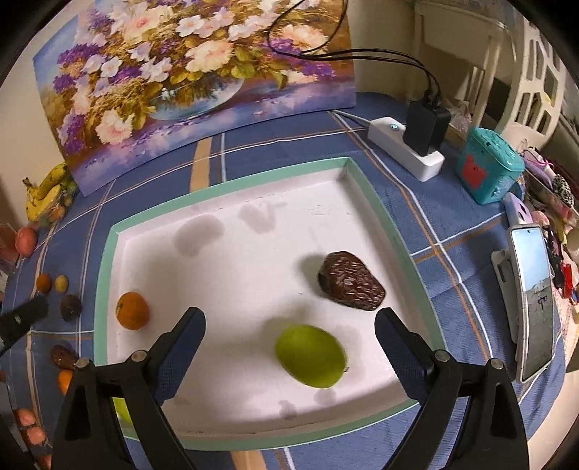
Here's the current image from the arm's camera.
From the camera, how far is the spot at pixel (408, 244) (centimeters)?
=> 19.4 cm
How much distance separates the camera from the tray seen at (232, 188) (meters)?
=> 0.219 m
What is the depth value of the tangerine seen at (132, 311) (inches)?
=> 6.1 in
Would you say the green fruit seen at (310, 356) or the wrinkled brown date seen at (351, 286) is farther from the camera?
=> the wrinkled brown date
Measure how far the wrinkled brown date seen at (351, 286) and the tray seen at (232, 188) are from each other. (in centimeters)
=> 15.2 cm
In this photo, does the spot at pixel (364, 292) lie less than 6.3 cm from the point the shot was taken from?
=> no
